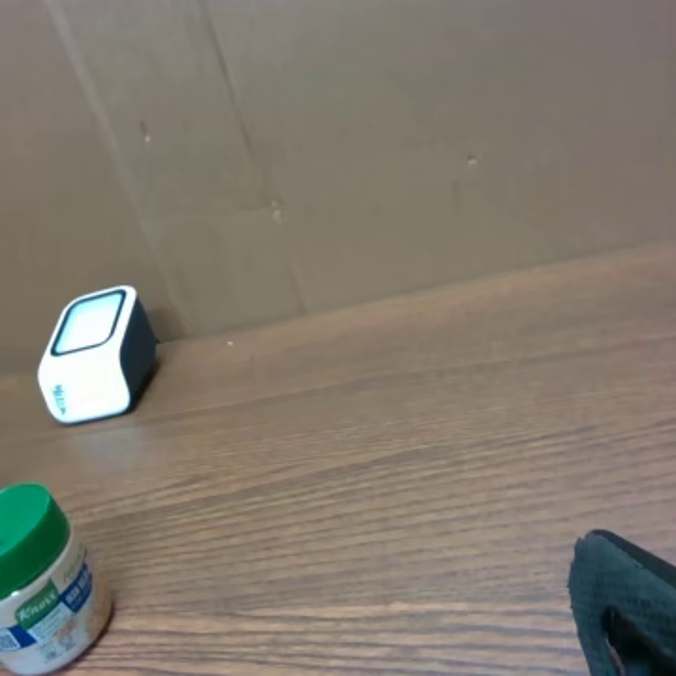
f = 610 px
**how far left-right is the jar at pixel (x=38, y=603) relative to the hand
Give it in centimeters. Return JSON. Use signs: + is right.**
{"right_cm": -12.4}

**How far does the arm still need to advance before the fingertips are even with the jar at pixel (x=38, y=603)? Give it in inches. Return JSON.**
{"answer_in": 5.9}

